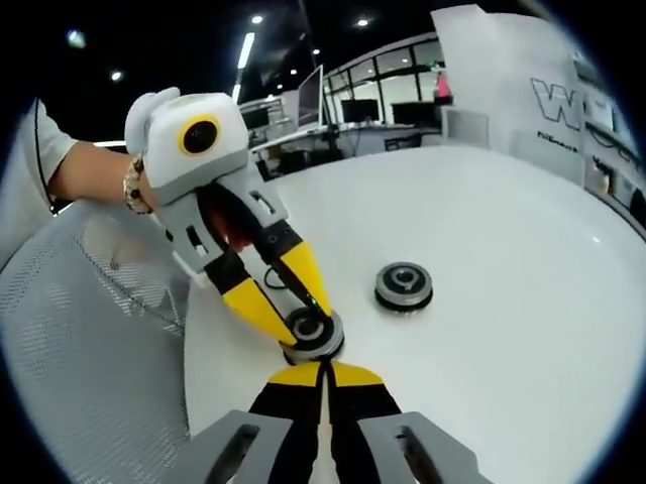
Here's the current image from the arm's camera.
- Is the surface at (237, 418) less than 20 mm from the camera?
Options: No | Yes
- No
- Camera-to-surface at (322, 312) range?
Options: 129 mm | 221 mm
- 129 mm
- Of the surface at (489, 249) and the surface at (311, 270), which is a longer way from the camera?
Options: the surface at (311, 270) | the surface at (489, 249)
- the surface at (489, 249)
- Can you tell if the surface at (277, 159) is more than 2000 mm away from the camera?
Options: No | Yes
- Yes
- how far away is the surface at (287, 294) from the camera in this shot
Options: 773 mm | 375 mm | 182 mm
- 182 mm
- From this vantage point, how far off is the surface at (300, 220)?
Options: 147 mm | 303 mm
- 303 mm
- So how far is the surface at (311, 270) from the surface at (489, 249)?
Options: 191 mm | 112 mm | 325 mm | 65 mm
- 191 mm
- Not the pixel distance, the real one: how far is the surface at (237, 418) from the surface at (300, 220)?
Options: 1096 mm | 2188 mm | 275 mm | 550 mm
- 275 mm
